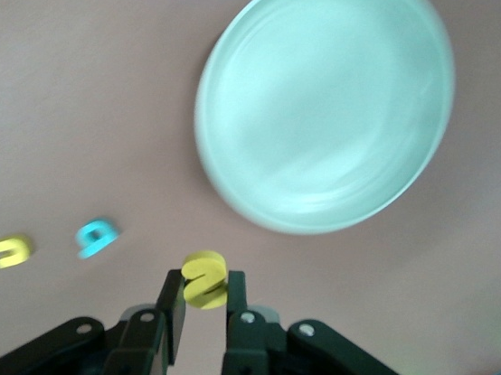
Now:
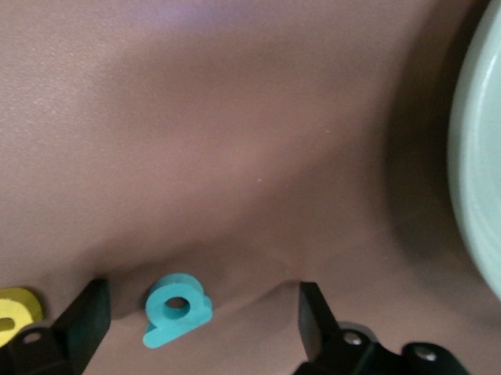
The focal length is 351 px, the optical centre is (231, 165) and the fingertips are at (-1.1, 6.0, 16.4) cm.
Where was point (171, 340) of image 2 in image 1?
[92, 254]
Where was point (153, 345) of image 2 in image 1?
[85, 256]
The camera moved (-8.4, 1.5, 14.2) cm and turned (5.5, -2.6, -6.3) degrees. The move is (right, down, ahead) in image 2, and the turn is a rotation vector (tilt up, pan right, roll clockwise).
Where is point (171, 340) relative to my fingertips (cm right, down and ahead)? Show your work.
In image 1: (92, 254)
Lens distortion: small
Without the rotation = (92, 254) rotated by (-5.5, 2.6, 6.3) degrees = (96, 274)
Disparity in x = 96 - 171 = -75 px
Pixels from centre = 96 - 231 = -135 px
Depth = (focal length * move right - pixels from centre * move ahead) / disparity = (351 * (-8.4) - (-135) * 14.2) / (-75) = (-2948.4 - (-1917)) / (-75) = -1031.4 / (-75) = 13.8 cm
Right of the camera = (x - centre x) * depth / focal length = (171 - 231) * 13.8 / 351 = -2.4 cm
Down from the camera = (y - centre y) * depth / focal length = (340 - 165) * 13.8 / 351 = 6.9 cm
Offset = (right, down, depth) - fingertips = (-2.4, 6.9, 13.8) - (-1.1, 6.0, 16.4) = (-1.3, 0.9, -2.6) cm
Between the fingers? maybe
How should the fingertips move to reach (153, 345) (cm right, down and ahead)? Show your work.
In image 1: (85, 256)
Lens distortion: small
Without the rotation = (85, 256) rotated by (-5.5, 2.6, 6.3) degrees = (89, 275)
Disparity in y = 275 - 345 = -70 px
Pixels from centre = 275 - 165 = 110 px
Depth = (focal length * move down - pixels from centre * move ahead) / disparity = (351 * 1.5 - 110 * 14.2) / (-70) = (526.5 - 1562) / (-70) = -1035.5 / (-70) = 14.8 cm
Right of the camera = (x - centre x) * depth / focal length = (153 - 231) * 14.8 / 351 = -3.3 cm
Down from the camera = (y - centre y) * depth / focal length = (345 - 165) * 14.8 / 351 = 7.6 cm
Offset = (right, down, depth) - fingertips = (-3.3, 7.6, 14.8) - (-1.1, 6.0, 16.4) = (-2.2, 1.6, -1.6) cm
Between the fingers? maybe
